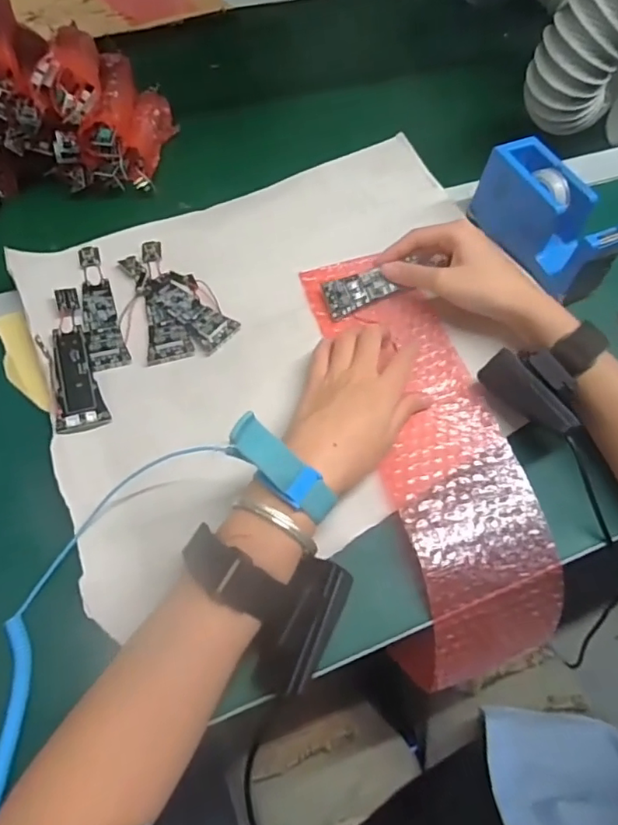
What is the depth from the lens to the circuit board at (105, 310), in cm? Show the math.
Edge pixels: (82, 247), (112, 369)
True size parallel to the image plane: about 10.0 cm
Apparent size = sqrt((112 - 82)^2 + (369 - 247)^2) = 126 px
Focal length: about 550 px
Depth = focal length * true size / apparent size = 550 * 10.0 / 126 = 43.7 cm
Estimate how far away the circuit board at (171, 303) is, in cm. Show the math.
Edge pixels: (119, 261), (211, 353)
True size parallel to the image plane: about 10.5 cm
Apparent size = sqrt((211 - 119)^2 + (353 - 261)^2) = 130 px
Depth = focal length * true size / apparent size = 550 * 10.5 / 130 = 44.4 cm
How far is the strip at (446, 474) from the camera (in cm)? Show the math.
Edge pixels: (366, 258), (471, 681)
True size parallel to the image plane: about 32.3 cm
Apparent size = sqrt((471 - 366)^2 + (681 - 258)^2) = 436 px
Depth = focal length * true size / apparent size = 550 * 32.3 / 436 = 40.7 cm
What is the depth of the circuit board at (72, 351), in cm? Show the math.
Edge pixels: (56, 290), (92, 428)
True size parallel to the image plane: about 10.4 cm
Apparent size = sqrt((92 - 56)^2 + (428 - 290)^2) = 143 px
Depth = focal length * true size / apparent size = 550 * 10.4 / 143 = 40.0 cm
